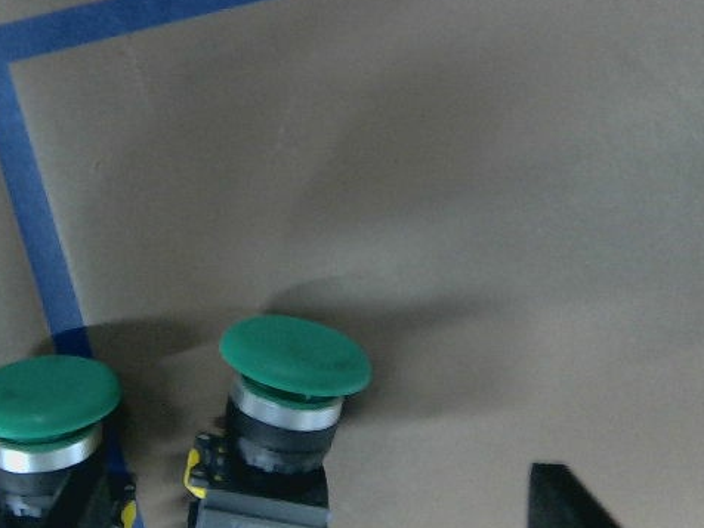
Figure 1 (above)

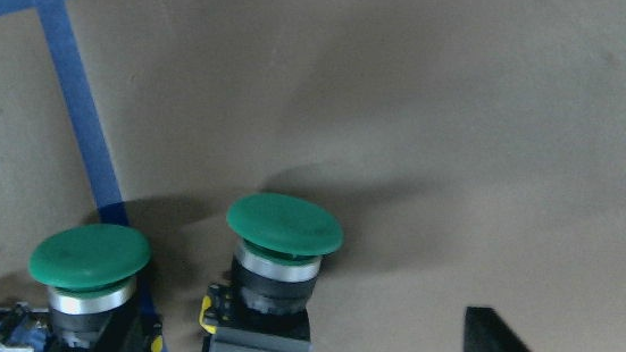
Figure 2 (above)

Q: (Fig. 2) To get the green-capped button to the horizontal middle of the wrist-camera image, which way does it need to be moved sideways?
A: Right.
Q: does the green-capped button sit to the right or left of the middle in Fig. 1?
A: Left.
